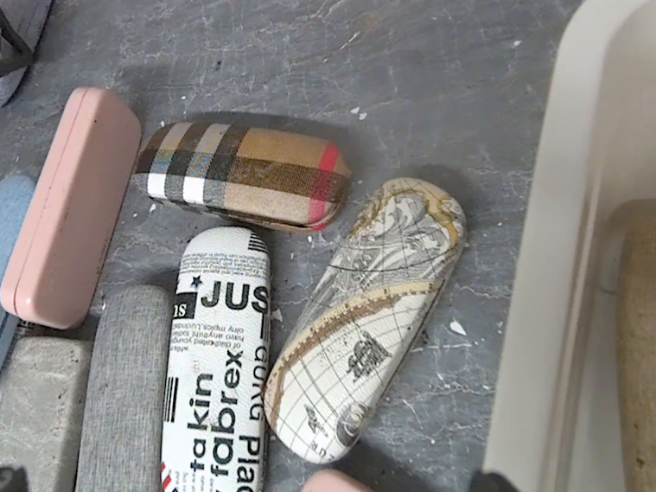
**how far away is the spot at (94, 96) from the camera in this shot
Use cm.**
Approximately 39.4 cm.

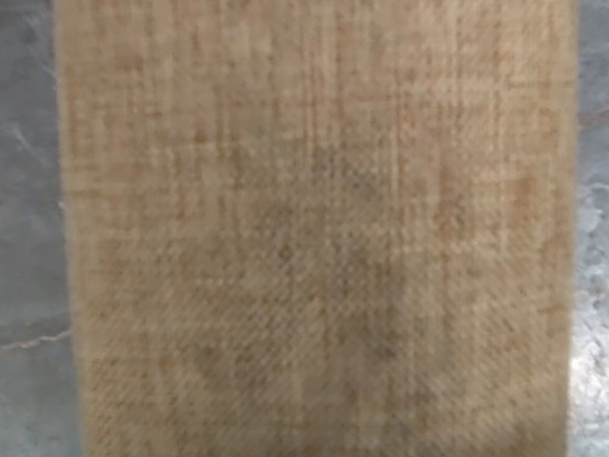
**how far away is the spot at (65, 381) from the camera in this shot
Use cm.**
Approximately 10.4 cm.

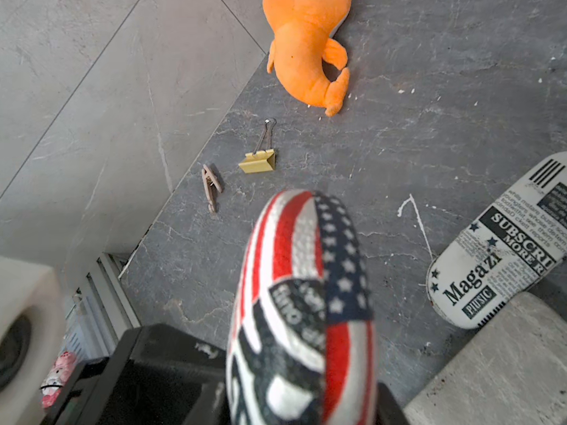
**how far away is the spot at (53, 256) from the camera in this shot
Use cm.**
Approximately 61.4 cm.

